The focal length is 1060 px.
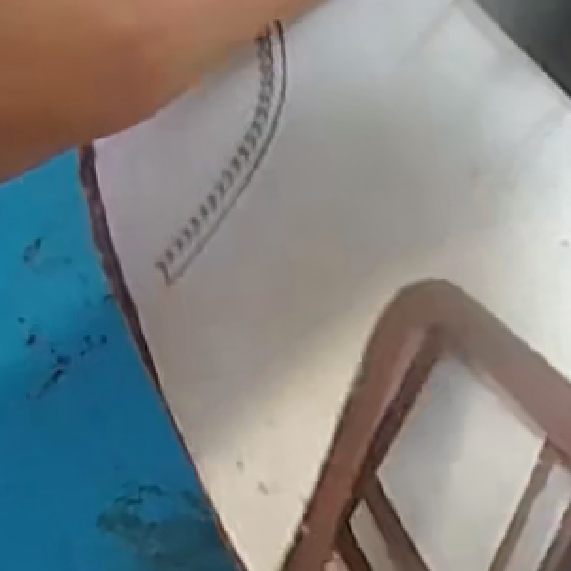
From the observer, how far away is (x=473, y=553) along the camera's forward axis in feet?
0.621

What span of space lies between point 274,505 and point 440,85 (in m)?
0.075

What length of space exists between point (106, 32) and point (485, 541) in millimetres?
118

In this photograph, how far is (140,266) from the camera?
0.600 feet

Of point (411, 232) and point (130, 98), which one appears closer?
point (130, 98)

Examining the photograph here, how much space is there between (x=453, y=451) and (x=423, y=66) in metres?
0.066

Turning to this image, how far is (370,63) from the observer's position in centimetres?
17.4

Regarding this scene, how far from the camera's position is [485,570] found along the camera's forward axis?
19.0cm

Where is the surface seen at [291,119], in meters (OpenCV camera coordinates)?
(0.001, -0.028, 0.177)

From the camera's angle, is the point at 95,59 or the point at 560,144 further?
the point at 560,144

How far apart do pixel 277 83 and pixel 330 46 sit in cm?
1.1

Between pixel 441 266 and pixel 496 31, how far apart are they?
40 mm

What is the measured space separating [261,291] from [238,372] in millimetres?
14

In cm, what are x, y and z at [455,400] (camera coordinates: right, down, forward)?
(2.9, 2.0, 18.2)

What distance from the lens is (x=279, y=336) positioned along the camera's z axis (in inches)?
7.01

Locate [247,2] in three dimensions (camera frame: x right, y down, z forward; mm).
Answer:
(-5, -36, 133)

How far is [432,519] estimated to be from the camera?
0.187 meters

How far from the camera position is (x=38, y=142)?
0.390 feet

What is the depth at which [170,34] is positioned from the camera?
0.123m

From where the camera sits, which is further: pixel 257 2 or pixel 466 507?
pixel 466 507

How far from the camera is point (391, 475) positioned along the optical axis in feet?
0.606
